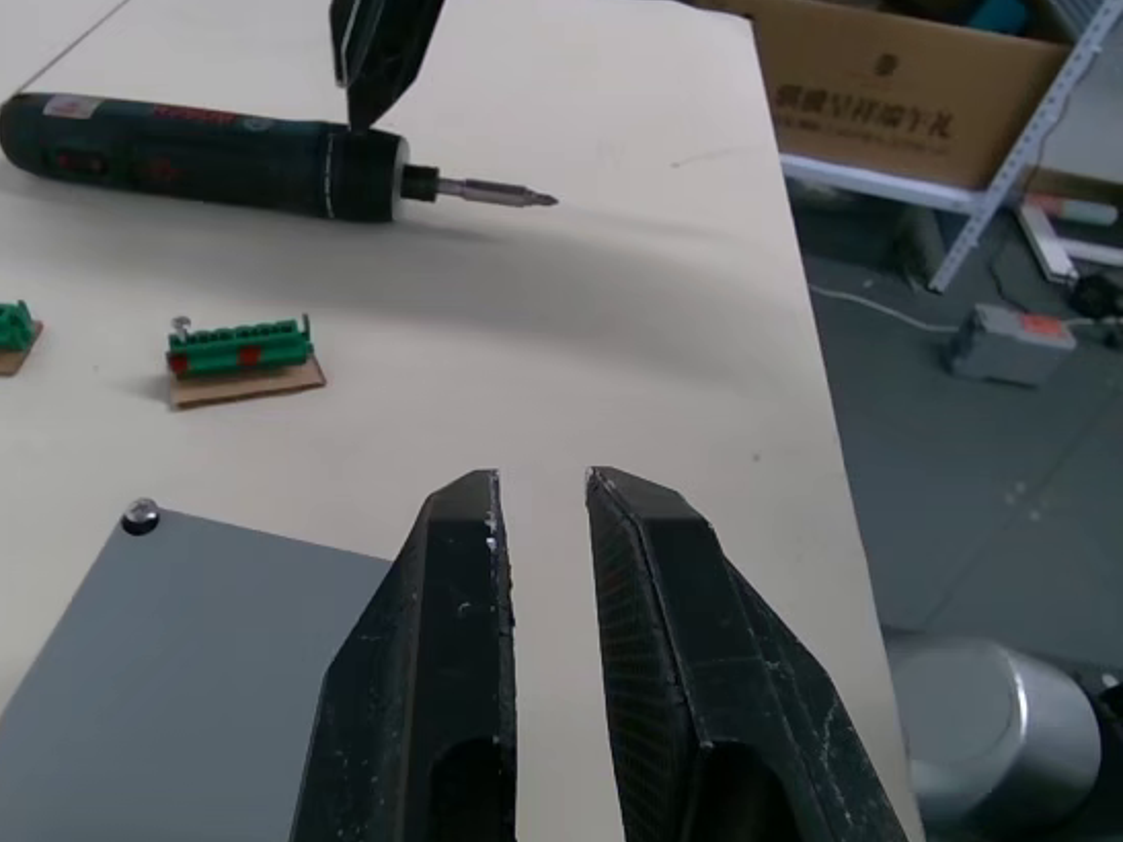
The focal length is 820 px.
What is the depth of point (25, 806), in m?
0.133
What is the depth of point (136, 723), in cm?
14.4
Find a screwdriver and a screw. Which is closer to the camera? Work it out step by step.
Screwdriver: pixel (185, 152), depth ≈ 32.2 cm
Screw: pixel (140, 522), depth ≈ 17.1 cm
Compare the depths: 17.1 < 32.2
Closer: screw
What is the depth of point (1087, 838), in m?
0.302
